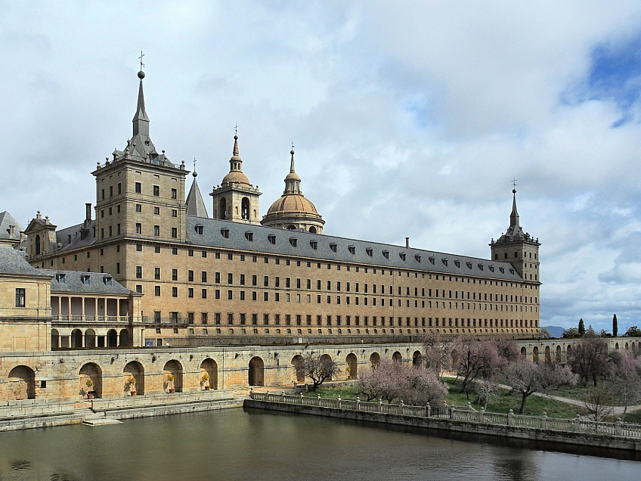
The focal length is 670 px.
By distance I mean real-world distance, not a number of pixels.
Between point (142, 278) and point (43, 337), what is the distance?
1888 centimetres

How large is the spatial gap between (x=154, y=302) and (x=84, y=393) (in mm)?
18979

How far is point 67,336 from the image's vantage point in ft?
205

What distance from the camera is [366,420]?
51000 mm

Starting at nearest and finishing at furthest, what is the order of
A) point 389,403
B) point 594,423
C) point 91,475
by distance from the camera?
point 91,475, point 594,423, point 389,403

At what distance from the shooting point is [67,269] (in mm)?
79625

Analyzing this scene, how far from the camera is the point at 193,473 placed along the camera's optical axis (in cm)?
3450

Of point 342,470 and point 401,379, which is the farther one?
point 401,379

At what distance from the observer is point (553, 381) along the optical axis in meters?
66.9

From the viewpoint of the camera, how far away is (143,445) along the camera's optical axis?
41.0 metres

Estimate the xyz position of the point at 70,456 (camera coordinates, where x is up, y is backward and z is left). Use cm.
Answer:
(-1229, -3788, 1422)

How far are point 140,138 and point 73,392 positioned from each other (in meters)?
33.0

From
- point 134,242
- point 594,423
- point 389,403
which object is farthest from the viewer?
point 134,242

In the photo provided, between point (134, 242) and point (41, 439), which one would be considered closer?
point (41, 439)

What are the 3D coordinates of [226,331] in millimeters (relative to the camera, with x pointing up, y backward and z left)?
(-10722, -78312, 11078)

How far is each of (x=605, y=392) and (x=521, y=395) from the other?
9.59 meters

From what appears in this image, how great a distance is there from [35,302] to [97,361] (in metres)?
6.81

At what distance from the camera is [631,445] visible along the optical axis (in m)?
39.6

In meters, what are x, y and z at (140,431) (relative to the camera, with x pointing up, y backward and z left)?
(-13.12, -45.72, 12.34)

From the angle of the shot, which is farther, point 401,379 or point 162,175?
point 162,175

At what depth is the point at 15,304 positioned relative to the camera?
51.2 meters

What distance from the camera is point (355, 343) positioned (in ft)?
253

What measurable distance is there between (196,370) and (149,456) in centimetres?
2227
